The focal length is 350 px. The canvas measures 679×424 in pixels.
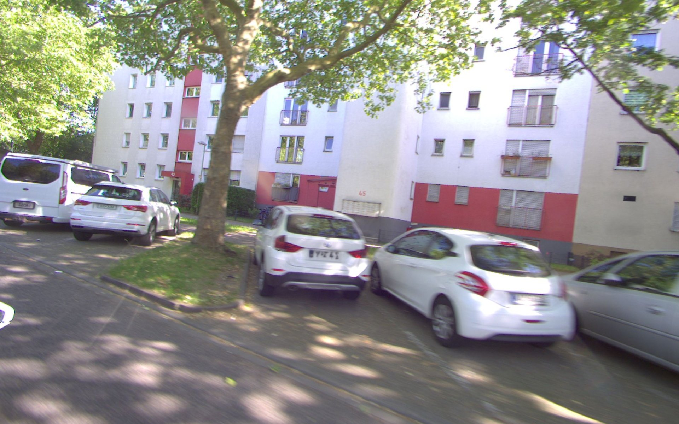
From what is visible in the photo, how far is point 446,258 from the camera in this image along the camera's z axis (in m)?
4.91

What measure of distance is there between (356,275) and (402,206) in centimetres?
1461

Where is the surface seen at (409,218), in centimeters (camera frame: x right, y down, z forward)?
(422, -20, 2152)

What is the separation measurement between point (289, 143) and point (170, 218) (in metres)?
19.8

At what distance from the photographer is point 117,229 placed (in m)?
8.69

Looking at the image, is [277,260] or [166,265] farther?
[166,265]

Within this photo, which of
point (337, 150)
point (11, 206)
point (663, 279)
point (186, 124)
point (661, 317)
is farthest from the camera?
point (186, 124)

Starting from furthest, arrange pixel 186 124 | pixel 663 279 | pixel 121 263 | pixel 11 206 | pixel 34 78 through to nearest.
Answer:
pixel 186 124 → pixel 34 78 → pixel 11 206 → pixel 121 263 → pixel 663 279

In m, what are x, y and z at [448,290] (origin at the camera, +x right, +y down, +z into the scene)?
(1.39, 0.86, 4.48)

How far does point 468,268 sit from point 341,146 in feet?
52.4

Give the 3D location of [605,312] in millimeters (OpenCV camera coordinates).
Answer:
(3610, 1197, 4760)

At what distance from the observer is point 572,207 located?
18.5m

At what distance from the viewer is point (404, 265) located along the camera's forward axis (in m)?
5.80

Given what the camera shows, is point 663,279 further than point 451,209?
No

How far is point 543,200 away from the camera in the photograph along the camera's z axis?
19.1 meters

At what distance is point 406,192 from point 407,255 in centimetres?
1436

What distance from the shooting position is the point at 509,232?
1970 centimetres

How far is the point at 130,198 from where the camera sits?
8.95 meters

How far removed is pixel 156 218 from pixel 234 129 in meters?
3.88

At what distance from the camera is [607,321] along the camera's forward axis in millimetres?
4713

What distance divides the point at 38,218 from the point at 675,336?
13.4 metres

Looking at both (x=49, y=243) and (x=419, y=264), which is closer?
(x=419, y=264)

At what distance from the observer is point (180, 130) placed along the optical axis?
3077 centimetres
